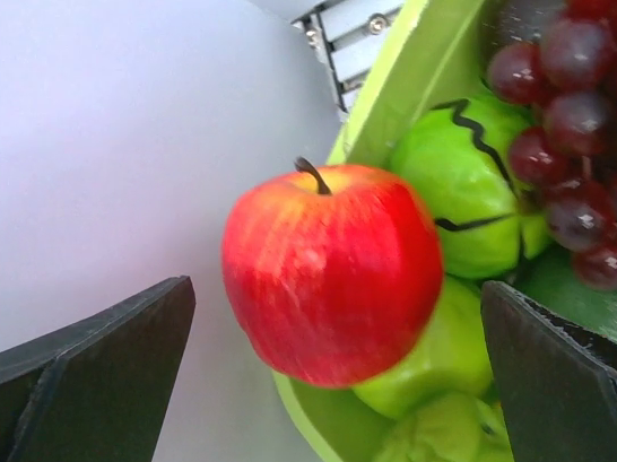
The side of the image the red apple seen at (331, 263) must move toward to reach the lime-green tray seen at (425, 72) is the right.
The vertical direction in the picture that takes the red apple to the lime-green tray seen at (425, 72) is up.
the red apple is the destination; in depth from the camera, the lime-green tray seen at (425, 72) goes closer
